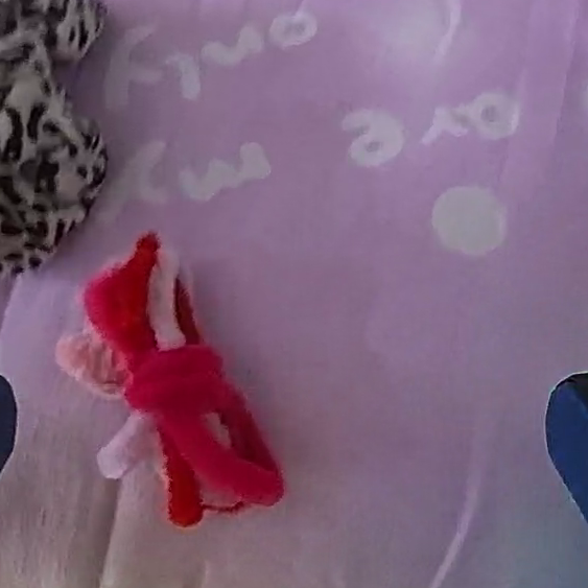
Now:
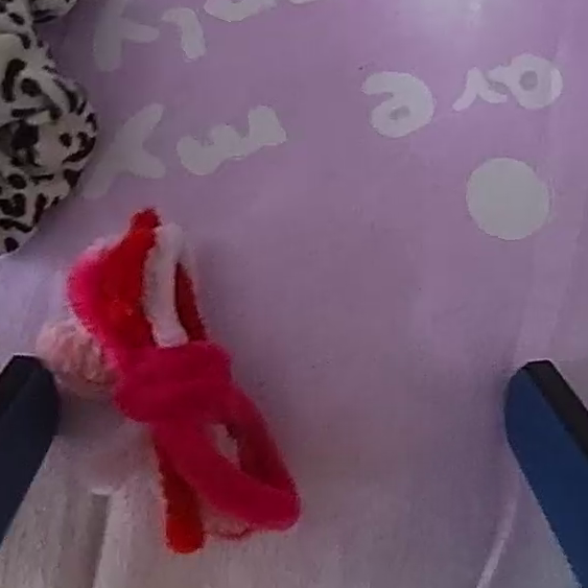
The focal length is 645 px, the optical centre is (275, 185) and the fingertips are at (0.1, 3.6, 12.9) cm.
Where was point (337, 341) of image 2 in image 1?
[316, 345]
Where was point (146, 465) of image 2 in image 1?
[152, 450]
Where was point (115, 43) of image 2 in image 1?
[123, 84]
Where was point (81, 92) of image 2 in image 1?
[95, 130]
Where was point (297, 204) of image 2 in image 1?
[282, 227]
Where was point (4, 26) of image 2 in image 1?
[28, 75]
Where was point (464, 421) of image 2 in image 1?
[429, 415]
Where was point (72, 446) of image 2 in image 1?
[87, 436]
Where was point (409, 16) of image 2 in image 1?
[384, 57]
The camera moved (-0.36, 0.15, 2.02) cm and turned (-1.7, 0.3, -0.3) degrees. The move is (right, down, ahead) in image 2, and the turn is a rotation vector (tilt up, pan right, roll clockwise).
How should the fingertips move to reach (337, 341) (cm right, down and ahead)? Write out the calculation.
Same point in image 1: (316, 345)
Lens distortion: small
Corrected for the turn = (316, 345) rotated by (1.7, -0.3, 0.3) degrees = (312, 325)
Disparity in x = 312 - 337 = -25 px
Pixels from centre = 312 - 275 = 37 px
Depth = (focal length × move right - pixels from centre × move ahead) / disparity = (645 × (-0.36) - 37 × 2.02) / (-25) = (-232.2 - 74.74) / (-25) = -306.94 / (-25) = 12.3 cm
Right of the camera = (x - centre x) × depth / focal length = (337 - 275) × 12.3 / 645 = 1.2 cm
Down from the camera = (y - centre y) × depth / focal length = (341 - 185) × 12.3 / 645 = 3.0 cm
Offset = (right, down, depth) - fingertips = (1.2, 3.0, 12.3) - (0.1, 3.6, 12.9) = (1.1, -0.6, -0.6) cm
Between the fingers? yes
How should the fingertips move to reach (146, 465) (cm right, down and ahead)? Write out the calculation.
Same point in image 1: (152, 450)
Lens distortion: noticeable, but triangulation still works here
Corrected for the turn = (152, 450) rotated by (1.7, -0.3, 0.3) degrees = (149, 428)
Disparity in y = 428 - 465 = -37 px
Pixels from centre = 428 - 185 = 243 px
Depth = (focal length × move down - pixels from centre × move ahead) / disparity = (645 × 0.15 - 243 × 2.02) / (-37) = (96.75 - 490.86) / (-37) = -394.11 / (-37) = 10.7 cm
Right of the camera ≈ -2.3 cm
Down from the camera ≈ 5.0 cm
Offset = (right, down, depth) - fingertips = (-2.3, 5.0, 10.7) - (0.1, 3.6, 12.9) = (-2.4, 1.4, -2.2) cm
Between the fingers? maybe
